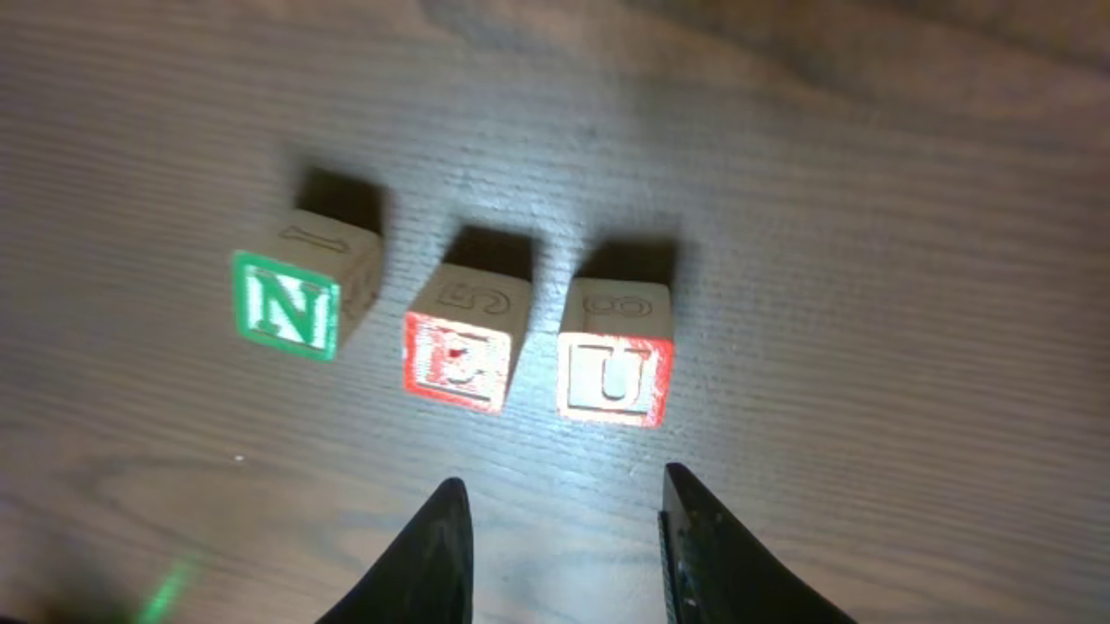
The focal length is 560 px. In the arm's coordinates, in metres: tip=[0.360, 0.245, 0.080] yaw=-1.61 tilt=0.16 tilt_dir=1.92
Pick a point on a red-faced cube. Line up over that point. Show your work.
Red-faced cube: pixel (618, 321)
Where the gripper would land: (582, 338)
Offset right in the picture: about 0.009 m
Offset up in the picture: about 0.002 m
Picture right, in the arm's axes = (cos(yaw), sin(yaw)) = (cos(-1.61), sin(-1.61)) = (-0.039, -0.999)
Picture up, in the arm's axes = (-sin(yaw), cos(yaw)) = (0.999, -0.039)
Move = offset right * picture right + offset up * picture up = 0.009 * (-0.039, -0.999) + 0.002 * (0.999, -0.039) = (0.002, -0.009) m
Target = tip + move = (0.360, 0.245) + (0.002, -0.009) = (0.362, 0.236) m
Length of the move = sqrt(0.002^2 + (-0.009)^2) = 0.009 m
Lined up before moving (within 0.02 m)? 0.009 < 0.02, so yes
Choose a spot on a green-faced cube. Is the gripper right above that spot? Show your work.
Green-faced cube: pixel (306, 278)
Where the gripper would land: (582, 338)
Offset right in the picture: about -0.075 m
Offset up in the picture: about 0.012 m
Picture right, in the arm's axes = (cos(yaw), sin(yaw)) = (cos(-1.61), sin(-1.61)) = (-0.039, -0.999)
Picture up, in the arm's axes = (-sin(yaw), cos(yaw)) = (0.999, -0.039)
Move = offset right * picture right + offset up * picture up = -0.075 * (-0.039, -0.999) + 0.012 * (0.999, -0.039) = (0.015, 0.074) m
Target = tip + move = (0.360, 0.245) + (0.015, 0.074) = (0.375, 0.319) m
Length of the move = sqrt(0.015^2 + 0.074^2) = 0.076 m
Lined up (within 0.02 m)? 0.076 >= 0.02, so no
